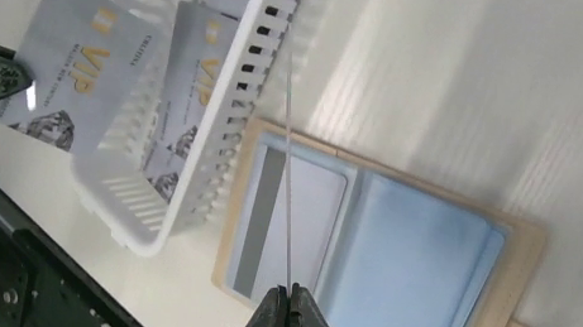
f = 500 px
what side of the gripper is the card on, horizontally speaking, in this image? Left.
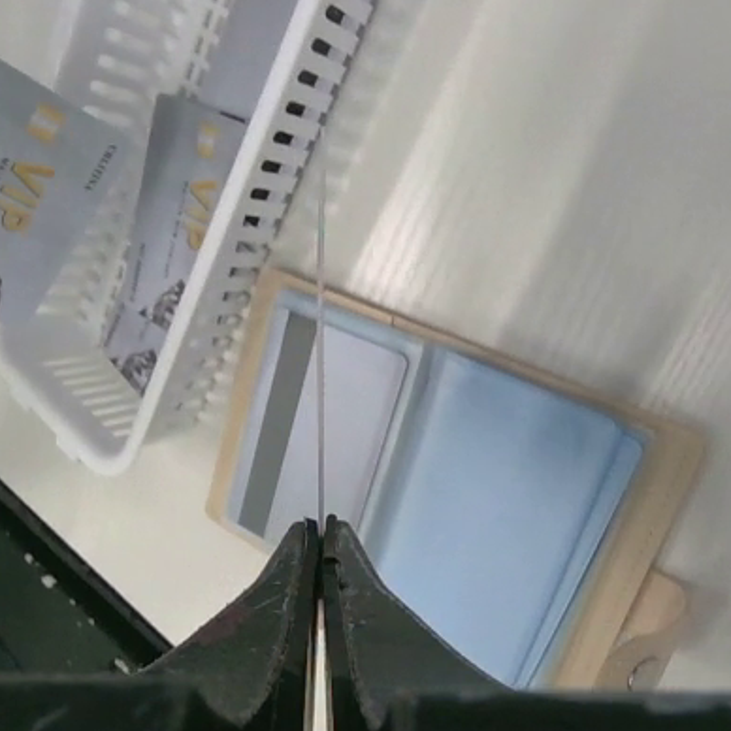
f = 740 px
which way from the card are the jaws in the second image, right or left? Right.
